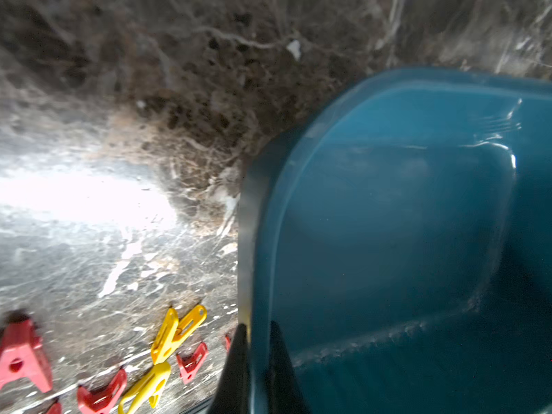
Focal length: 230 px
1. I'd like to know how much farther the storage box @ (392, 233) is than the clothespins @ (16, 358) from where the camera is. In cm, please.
5.8
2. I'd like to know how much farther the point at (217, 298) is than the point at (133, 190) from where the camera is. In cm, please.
10.3
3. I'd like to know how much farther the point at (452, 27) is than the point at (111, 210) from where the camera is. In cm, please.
7.8
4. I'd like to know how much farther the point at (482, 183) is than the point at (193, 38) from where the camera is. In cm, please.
9.7
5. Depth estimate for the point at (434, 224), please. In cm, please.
17.0
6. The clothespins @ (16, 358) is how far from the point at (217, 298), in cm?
12.3
